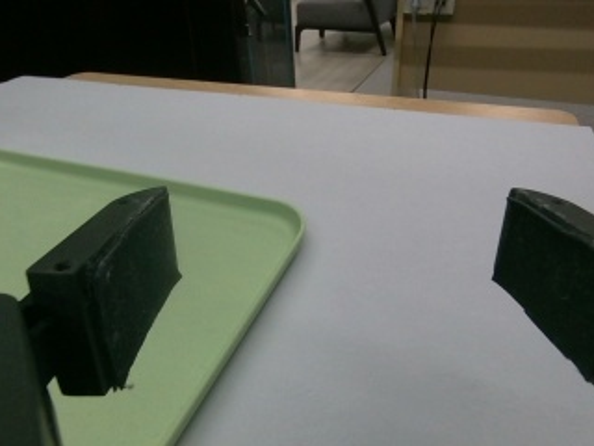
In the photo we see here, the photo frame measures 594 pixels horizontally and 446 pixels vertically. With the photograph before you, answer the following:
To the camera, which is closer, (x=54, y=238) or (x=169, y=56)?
(x=54, y=238)

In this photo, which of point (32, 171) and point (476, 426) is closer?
point (476, 426)

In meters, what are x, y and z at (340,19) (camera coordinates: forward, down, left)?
(3.175, -1.613, -0.350)

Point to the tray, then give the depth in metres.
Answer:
(13,214), 0.321 metres

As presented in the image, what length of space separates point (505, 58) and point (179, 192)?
1.402 meters

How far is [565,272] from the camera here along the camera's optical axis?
80 millimetres

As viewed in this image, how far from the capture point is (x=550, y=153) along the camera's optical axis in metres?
0.347

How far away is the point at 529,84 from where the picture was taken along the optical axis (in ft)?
4.415

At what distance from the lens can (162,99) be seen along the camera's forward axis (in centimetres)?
53.4

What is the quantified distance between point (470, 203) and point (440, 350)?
0.138 metres

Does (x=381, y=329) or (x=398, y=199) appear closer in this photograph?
(x=381, y=329)

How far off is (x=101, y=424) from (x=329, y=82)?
266.4 cm

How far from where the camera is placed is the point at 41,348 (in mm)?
71

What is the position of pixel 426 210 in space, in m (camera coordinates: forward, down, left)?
(0.293, -0.009, -0.095)

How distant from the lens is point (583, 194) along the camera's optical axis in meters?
0.292

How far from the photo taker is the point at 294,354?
203 mm

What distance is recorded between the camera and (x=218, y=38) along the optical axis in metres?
1.602

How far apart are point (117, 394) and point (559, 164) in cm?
36.0
